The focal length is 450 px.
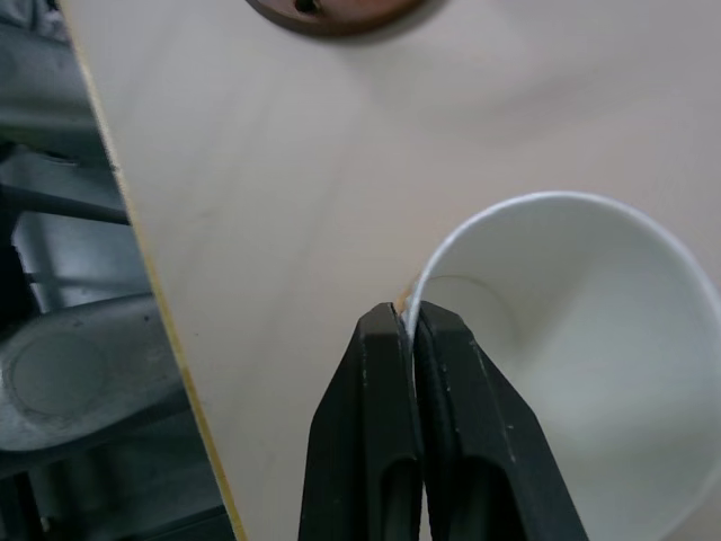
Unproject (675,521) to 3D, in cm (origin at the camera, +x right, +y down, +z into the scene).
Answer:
(6.0, 4.7, 8.2)

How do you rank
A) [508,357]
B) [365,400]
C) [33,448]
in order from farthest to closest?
[33,448] → [508,357] → [365,400]

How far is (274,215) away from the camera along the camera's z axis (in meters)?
0.186

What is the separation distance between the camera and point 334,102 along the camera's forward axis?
0.616 ft

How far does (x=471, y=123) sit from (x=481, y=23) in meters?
0.045

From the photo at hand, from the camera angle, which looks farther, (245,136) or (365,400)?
(245,136)

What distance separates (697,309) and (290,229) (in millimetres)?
139

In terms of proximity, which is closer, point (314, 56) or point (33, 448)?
point (314, 56)

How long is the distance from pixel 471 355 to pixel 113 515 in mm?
972

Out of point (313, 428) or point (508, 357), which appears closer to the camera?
point (313, 428)

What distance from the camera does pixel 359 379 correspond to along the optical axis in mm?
70

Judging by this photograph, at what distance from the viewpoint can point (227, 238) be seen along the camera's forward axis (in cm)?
18.6

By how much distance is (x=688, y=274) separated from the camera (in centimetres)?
8.4

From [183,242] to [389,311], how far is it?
0.130 metres

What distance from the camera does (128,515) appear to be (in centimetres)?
80.4

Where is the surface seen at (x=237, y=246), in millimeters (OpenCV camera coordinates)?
(-50, -10, 185)

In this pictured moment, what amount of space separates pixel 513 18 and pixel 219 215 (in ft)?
0.495

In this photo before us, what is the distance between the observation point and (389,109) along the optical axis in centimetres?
18.7

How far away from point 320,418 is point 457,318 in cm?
3.1

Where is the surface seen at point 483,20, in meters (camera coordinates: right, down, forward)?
(0.055, -0.107, 0.187)

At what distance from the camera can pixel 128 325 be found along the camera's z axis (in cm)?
30.8

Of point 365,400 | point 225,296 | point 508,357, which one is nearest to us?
point 365,400

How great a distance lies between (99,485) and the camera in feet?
2.637
